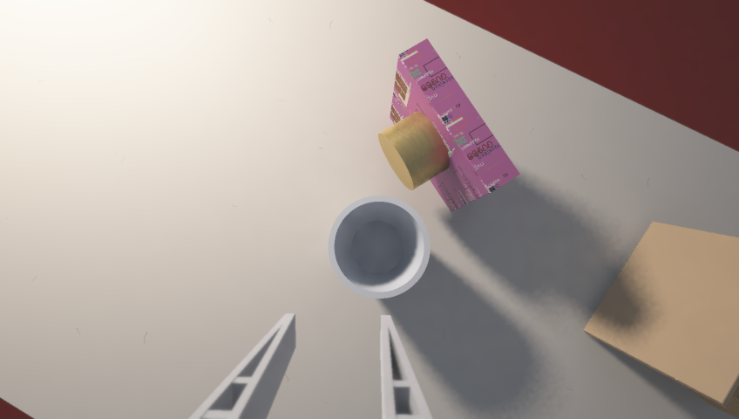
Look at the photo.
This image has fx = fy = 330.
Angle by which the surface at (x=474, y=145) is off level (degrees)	0
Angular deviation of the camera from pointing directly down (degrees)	7
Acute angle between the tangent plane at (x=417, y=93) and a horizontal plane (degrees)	89
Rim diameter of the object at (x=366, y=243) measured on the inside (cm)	6
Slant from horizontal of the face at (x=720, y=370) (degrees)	60
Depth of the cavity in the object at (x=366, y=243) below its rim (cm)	6
